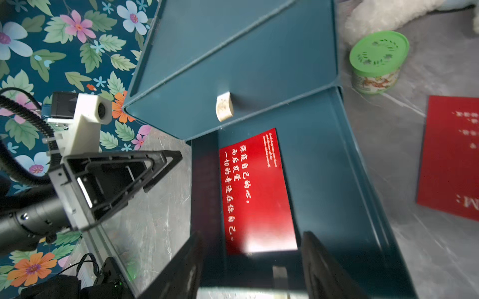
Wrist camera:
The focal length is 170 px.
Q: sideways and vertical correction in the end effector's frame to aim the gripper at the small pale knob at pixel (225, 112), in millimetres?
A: left by 15 millimetres and up by 50 millimetres
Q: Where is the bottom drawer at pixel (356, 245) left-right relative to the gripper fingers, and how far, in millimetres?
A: right by 106 millimetres
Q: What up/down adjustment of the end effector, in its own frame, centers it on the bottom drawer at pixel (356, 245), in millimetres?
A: down by 60 millimetres
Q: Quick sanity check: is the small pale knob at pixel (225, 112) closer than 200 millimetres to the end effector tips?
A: yes
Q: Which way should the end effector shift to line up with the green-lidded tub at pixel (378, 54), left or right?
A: right
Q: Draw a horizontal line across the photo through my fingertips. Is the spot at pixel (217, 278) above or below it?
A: below
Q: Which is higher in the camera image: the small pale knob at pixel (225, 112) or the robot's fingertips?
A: the small pale knob at pixel (225, 112)
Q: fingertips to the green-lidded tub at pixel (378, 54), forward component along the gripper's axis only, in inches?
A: ~8.0 inches
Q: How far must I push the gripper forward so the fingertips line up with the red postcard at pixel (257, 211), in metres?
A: ~0.096 metres
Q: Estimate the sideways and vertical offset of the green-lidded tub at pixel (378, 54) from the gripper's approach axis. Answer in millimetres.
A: right by 187 millimetres and up by 92 millimetres
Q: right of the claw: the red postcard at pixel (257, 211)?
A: yes
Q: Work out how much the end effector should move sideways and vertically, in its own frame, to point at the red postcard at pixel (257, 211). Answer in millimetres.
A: right by 17 millimetres and down by 77 millimetres
